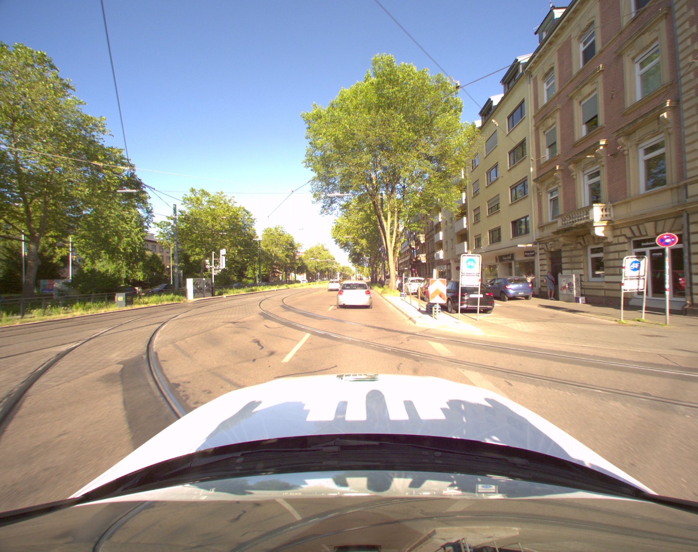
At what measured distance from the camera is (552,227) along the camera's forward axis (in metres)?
16.2

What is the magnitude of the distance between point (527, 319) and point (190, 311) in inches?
572

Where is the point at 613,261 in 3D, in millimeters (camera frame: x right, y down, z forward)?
(12056, -599, 12115)

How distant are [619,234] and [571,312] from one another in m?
4.50

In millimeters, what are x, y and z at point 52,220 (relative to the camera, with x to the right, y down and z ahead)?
(-22732, -4016, 19680)

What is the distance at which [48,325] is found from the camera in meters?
9.38

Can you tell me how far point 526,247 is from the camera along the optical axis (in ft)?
60.1

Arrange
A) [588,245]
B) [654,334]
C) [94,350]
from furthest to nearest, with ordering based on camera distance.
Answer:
[588,245], [654,334], [94,350]

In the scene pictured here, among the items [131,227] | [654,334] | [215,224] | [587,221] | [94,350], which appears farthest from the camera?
[131,227]

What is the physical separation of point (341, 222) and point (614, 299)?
138ft

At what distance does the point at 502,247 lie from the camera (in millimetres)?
19520

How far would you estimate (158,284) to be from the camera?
54.1 m

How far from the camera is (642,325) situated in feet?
27.2

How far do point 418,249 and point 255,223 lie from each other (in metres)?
34.9

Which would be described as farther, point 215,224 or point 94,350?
point 215,224

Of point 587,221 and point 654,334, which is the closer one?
point 654,334

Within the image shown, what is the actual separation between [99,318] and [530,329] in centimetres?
1622

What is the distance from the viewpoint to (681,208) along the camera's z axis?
9435mm

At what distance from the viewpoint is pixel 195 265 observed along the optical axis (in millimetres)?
74560

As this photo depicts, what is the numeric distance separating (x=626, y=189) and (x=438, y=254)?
28652mm

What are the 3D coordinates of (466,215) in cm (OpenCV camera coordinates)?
(1420, -731, 3305)

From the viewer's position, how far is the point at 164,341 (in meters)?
6.27

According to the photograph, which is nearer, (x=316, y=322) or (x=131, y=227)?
(x=316, y=322)
